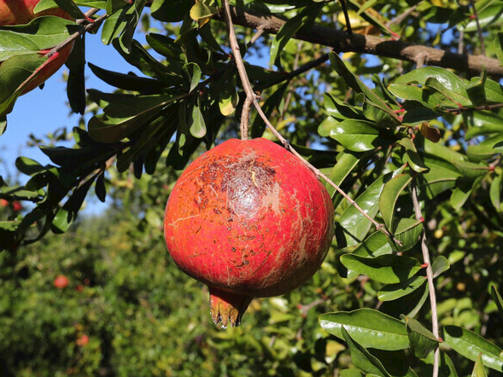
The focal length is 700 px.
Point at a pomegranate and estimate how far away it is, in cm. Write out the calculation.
Location: (248, 223)
Endpoints: (213, 321), (277, 147)
Apparent span = sqrt((277 - 213)^2 + (321 - 147)^2) = 185 px
Physical span: about 9.1 cm
Depth = focal length * physical span / apparent span = 700 * 9.1 / 185 = 34.4 cm
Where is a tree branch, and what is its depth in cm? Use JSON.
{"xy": [252, 95], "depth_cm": 34.9}
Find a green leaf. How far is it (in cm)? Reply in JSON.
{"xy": [12, 41], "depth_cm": 35.8}
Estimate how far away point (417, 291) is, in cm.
40.6
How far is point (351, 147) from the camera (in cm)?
44.1
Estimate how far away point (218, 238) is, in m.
0.332
